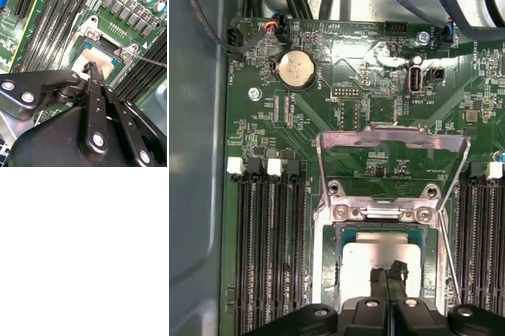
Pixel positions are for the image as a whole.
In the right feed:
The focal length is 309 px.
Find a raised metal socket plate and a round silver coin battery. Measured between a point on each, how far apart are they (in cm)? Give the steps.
Raised metal socket plate: pixel (392, 138), depth ≈ 16.8 cm
Round silver coin battery: pixel (296, 68), depth ≈ 17.0 cm
Difference across the image ≈ 6.6 cm
Depth difference = 17.0 − 16.8 = 0.2 cm
Total distance = √(difference across the image² + depth difference²) = √(6.6² + 0.2²) = 6.6 cm
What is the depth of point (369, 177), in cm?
17.7
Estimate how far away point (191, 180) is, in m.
0.147
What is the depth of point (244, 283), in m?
0.173
